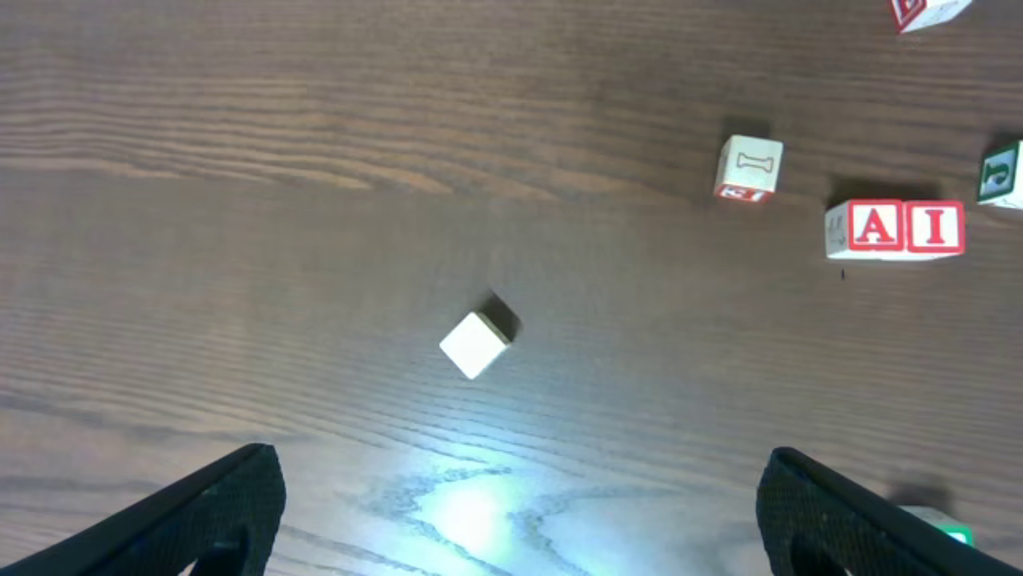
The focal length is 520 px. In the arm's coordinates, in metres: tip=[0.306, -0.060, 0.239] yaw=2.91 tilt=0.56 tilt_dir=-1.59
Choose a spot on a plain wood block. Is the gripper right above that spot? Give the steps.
Plain wood block: at (473, 344)
Where the gripper would land: (562, 374)
Error right in the picture ≈ -0.054 m
Error up in the picture ≈ 0.019 m
Picture right, in the arm's axes = (cos(yaw), sin(yaw)) = (cos(2.91), sin(2.91)) = (-0.973, 0.230)
Picture up, in the arm's axes = (-sin(yaw), cos(yaw)) = (-0.230, -0.973)
Move = error right × picture right + error up × picture up = -0.054 × (-0.973, 0.230) + 0.019 × (-0.230, -0.973) = (0.048, -0.031) m
New position = tip + move = (0.306, -0.060) + (0.048, -0.031) = (0.354, -0.091) m
Distance to move = √(0.048² + (-0.031)²) = 0.057 m
Lined up (within 0.02 m)? 0.057 ≥ 0.02, so no
